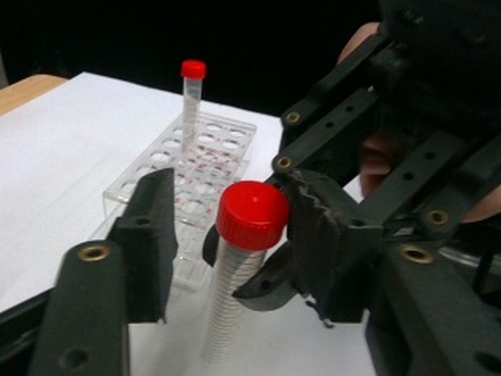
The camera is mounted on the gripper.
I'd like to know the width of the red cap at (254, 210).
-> 20 millimetres
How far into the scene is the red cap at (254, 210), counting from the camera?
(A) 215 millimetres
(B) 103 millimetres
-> B
